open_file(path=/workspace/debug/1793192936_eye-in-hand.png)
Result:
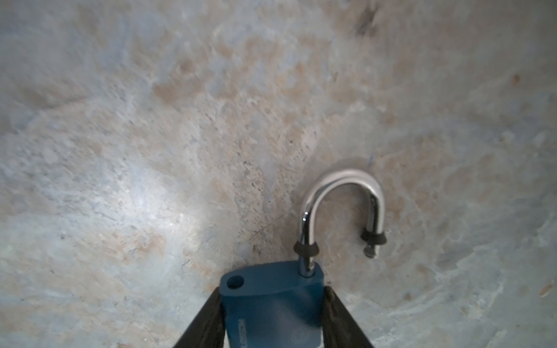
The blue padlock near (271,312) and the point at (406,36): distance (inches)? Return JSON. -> {"value_in": 4.3}
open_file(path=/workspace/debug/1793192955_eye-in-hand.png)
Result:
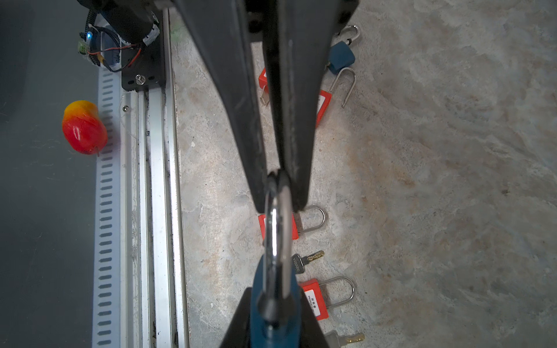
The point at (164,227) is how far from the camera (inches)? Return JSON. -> {"value_in": 11.2}
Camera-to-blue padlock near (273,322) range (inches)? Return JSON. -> {"value_in": 2.4}
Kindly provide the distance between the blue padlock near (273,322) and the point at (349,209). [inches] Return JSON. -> {"value_in": 9.1}
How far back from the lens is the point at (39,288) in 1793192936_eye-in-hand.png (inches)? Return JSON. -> {"value_in": 3.4}
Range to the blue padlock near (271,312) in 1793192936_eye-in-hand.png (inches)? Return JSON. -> {"value_in": 3.1}
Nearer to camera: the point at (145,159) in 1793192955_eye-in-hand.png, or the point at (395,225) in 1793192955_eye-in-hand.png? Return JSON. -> {"value": "point at (395,225) in 1793192955_eye-in-hand.png"}
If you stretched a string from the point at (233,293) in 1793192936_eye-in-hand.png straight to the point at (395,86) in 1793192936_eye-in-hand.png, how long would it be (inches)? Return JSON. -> {"value_in": 3.8}
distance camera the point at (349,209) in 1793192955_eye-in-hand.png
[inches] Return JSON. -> {"value_in": 10.5}
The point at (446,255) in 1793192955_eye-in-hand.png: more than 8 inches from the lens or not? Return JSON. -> {"value": true}
